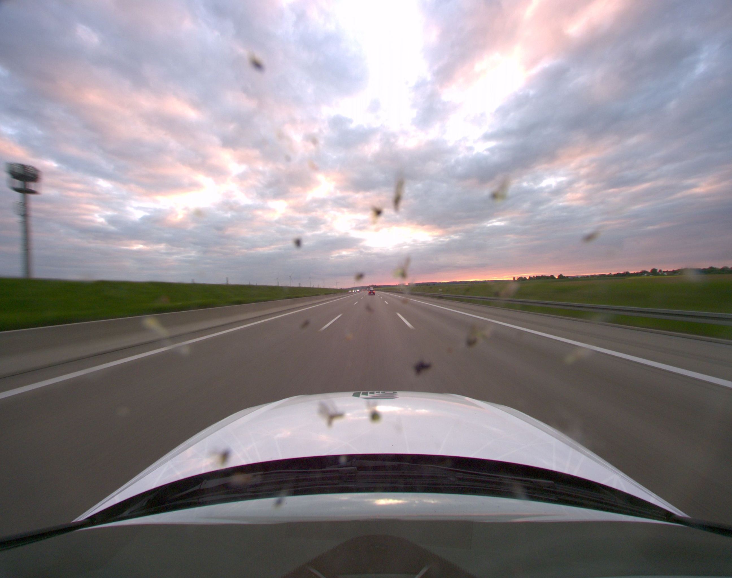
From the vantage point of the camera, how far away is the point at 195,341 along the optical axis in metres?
8.41

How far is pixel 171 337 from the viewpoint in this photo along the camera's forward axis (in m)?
9.06

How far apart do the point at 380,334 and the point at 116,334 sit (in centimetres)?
736

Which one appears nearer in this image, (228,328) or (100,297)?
(228,328)

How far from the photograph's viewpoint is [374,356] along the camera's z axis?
6.04 m

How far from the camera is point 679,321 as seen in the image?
844 cm

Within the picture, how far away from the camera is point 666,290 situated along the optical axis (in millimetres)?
11268

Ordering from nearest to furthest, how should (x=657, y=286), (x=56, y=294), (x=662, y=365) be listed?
(x=662, y=365), (x=657, y=286), (x=56, y=294)

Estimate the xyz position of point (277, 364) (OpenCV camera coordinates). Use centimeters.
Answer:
(-192, 156, 562)

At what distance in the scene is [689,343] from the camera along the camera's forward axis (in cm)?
663

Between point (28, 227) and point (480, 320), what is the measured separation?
104 m

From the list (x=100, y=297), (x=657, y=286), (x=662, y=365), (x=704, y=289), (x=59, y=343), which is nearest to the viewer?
(x=662, y=365)

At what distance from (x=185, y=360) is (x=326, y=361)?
320cm

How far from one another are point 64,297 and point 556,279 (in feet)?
145

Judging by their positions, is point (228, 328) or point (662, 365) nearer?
point (662, 365)

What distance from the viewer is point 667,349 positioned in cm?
618

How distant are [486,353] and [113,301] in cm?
4067

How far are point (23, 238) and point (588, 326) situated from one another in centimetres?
10746

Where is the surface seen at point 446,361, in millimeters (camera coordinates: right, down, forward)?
(1547, 1498, 5589)

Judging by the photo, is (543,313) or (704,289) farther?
(543,313)

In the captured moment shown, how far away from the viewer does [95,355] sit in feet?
21.6

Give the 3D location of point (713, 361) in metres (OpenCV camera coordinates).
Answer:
(6.42, 1.38, 5.13)

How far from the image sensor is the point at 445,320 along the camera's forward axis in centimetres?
1252
